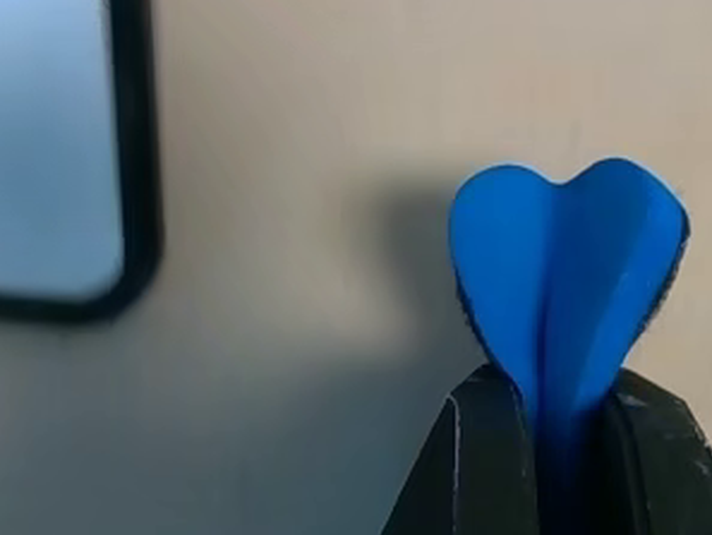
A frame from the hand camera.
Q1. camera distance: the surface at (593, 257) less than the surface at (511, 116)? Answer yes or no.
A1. Yes

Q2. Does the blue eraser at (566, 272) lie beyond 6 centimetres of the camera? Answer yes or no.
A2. Yes

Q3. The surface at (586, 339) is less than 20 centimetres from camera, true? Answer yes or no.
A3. Yes

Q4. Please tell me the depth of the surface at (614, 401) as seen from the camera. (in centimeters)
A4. Approx. 10.1 centimetres

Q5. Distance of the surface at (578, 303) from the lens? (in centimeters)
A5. Approx. 10.5 centimetres

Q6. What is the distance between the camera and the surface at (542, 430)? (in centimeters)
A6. Approx. 10.4 centimetres

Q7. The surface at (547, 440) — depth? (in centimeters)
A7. Approx. 10.3 centimetres

